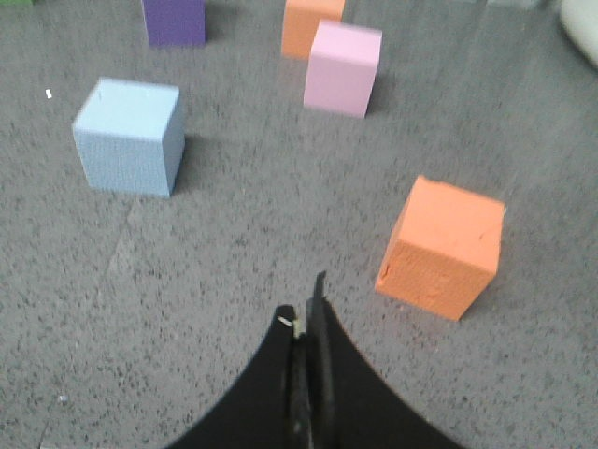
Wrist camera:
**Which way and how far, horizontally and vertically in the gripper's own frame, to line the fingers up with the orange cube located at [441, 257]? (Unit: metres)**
It's 0.082 m right and 0.049 m down.

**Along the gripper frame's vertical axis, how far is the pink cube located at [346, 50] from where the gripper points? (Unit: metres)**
You'd move 0.062 m up.

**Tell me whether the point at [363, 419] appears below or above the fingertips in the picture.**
In the picture, the point at [363, 419] is below the fingertips.

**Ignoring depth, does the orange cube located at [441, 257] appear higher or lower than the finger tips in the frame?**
The orange cube located at [441, 257] is higher in the frame.

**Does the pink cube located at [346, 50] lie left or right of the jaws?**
Should be right.

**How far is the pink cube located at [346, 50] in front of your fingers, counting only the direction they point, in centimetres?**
Approximately 34.2 cm.

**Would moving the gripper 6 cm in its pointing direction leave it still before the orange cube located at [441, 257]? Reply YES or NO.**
YES

